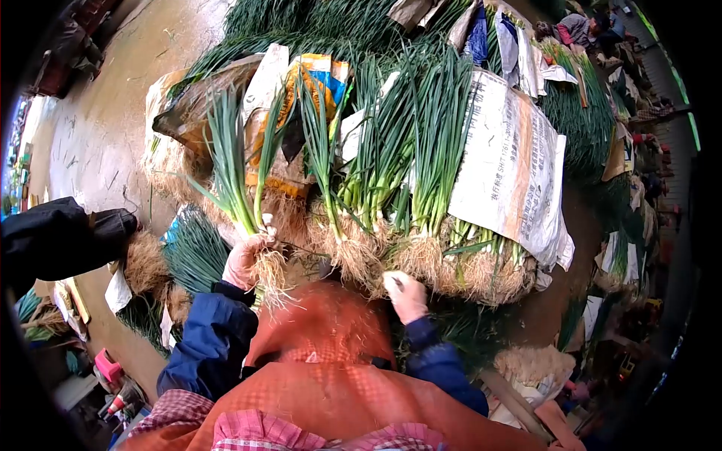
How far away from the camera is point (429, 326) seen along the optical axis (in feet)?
1.207

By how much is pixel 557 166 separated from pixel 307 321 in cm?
89.5

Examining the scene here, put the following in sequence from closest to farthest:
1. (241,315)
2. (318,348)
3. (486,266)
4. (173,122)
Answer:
(241,315)
(318,348)
(486,266)
(173,122)

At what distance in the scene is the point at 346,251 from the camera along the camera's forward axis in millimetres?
552

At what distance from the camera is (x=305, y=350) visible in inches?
14.29

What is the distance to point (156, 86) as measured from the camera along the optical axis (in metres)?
0.670

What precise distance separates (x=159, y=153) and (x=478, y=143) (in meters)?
1.096

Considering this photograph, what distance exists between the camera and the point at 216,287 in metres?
0.308

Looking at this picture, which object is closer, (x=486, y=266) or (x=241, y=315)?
(x=241, y=315)

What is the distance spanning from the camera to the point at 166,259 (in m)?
0.974

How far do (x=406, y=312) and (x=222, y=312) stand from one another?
32.0cm

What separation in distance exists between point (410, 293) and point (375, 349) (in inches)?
5.88

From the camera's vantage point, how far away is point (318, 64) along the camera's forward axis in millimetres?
651

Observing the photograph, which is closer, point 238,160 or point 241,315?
point 241,315

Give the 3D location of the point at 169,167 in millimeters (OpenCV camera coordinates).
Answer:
(-682, -165, 632)

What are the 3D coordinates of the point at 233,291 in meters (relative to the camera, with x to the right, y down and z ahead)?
(-0.189, 0.122, 0.309)

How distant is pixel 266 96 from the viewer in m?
0.618

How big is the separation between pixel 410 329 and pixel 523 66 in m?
1.548

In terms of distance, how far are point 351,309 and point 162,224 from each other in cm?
131.1

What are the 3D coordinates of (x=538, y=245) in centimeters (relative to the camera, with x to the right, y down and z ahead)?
(50.7, 9.2, 48.5)

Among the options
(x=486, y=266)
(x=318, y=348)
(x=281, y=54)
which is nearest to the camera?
(x=318, y=348)

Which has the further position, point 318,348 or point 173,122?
point 173,122

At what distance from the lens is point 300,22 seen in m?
0.983
